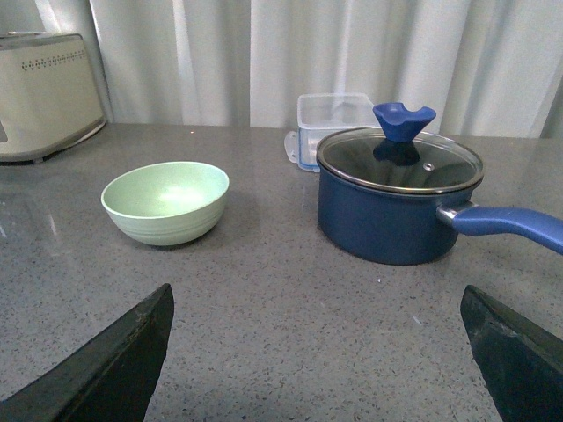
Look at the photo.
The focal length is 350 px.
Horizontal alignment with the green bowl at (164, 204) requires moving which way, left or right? left
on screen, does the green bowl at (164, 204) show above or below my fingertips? above
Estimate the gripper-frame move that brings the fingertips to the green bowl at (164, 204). 15.6 centimetres left; 13.9 centimetres down; 31.1 centimetres forward
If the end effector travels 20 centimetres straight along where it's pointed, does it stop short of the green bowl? yep
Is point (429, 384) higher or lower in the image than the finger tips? lower
